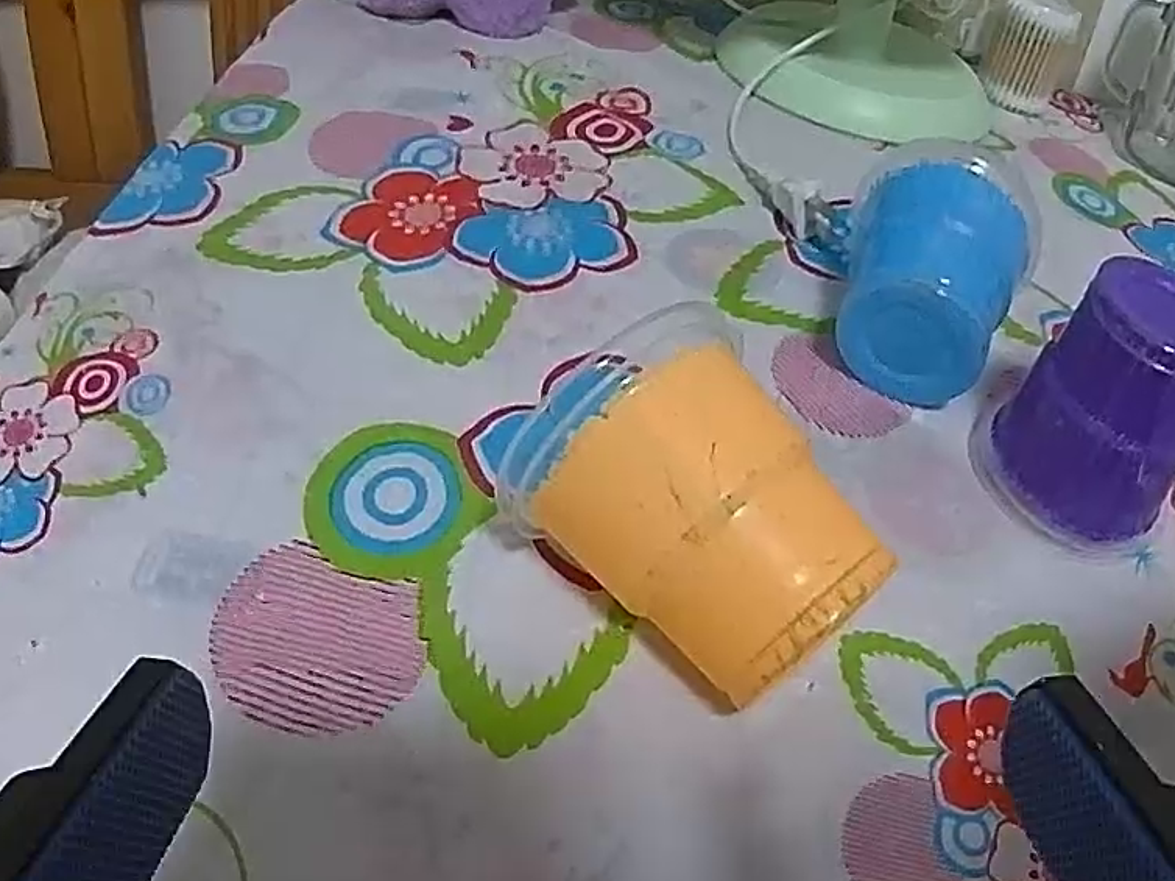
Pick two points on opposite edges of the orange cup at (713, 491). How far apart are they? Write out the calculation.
Real size ~ 5.9 cm
Edge pixels: (603, 587), (792, 423)
Size in the image = sqrt((792 - 603)**2 + (587 - 423)**2) = 250 px
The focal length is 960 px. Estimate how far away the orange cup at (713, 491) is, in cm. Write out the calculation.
Depth = focal length * real size / size in the image = 960 * 5.9 / 250 = 22.7 cm
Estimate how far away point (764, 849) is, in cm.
20.5
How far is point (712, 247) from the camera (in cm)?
39.2
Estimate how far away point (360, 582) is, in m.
0.248
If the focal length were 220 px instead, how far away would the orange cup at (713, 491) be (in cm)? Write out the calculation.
Depth = focal length * real size / size in the image = 220 * 5.9 / 250 = 5.2 cm
